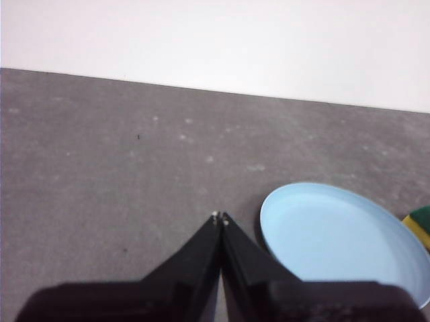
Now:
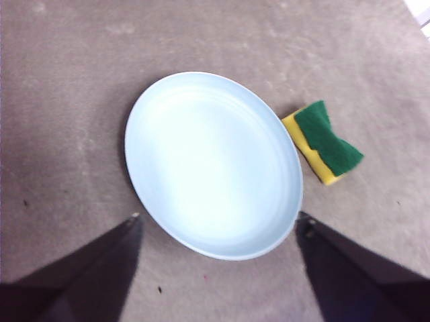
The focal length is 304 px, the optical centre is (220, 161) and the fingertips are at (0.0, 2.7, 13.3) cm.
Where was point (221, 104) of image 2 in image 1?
[336, 207]
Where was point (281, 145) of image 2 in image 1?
[400, 236]
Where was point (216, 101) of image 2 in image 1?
[331, 205]
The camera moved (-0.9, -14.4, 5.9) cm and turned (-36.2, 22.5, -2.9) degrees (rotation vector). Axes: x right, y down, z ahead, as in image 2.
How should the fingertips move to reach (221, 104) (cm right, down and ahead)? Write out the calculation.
Same point in image 1: (336, 207)
Lens distortion: small
Without the rotation = (336, 207) rotated by (36.2, -22.5, 2.9) degrees = (216, 7)
Parallax in y = 7 - 104 = -97 px
Pixels from centre = 7 - 161 = -154 px
Depth = (focal length × move down - pixels from centre × move ahead) / parallax = (304 × (-14.4) - (-154) × 5.9) / (-97) = (-4377.6 - (-908.6)) / (-97) = -3469 / (-97) = 35.8 cm
Right of the camera = (x - centre x) × depth / focal length = (221 - 220) × 35.8 / 304 = 0.1 cm
Down from the camera = (y - centre y) × depth / focal length = (104 - 161) × 35.8 / 304 = -6.7 cm
From the fingertips = (right, down, depth) - fingertips = (0.1, -6.7, 35.8) - (0.0, 2.7, 13.3) = (0.1, -9.4, 22.5) cm
If I closed now, would that point be between the fingertips? no
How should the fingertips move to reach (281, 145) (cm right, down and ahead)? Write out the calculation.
Same point in image 1: (400, 236)
Lens distortion: small
Without the rotation = (400, 236) rotated by (36.2, -22.5, 2.9) degrees = (266, 42)
Parallax in y = 42 - 145 = -103 px
Pixels from centre = 42 - 161 = -119 px
Depth = (focal length × move down - pixels from centre × move ahead) / parallax = (304 × (-14.4) - (-119) × 5.9) / (-103) = (-4377.6 - (-702.1)) / (-103) = -3675.5 / (-103) = 35.7 cm
Right of the camera = (x - centre x) × depth / focal length = (281 - 220) × 35.7 / 304 = 7.2 cm
Down from the camera = (y - centre y) × depth / focal length = (145 - 161) × 35.7 / 304 = -1.9 cm
From the fingertips = (right, down, depth) - fingertips = (7.2, -1.9, 35.7) - (0.0, 2.7, 13.3) = (7.2, -4.6, 22.4) cm
If I closed now, would that point be between the fingertips? no
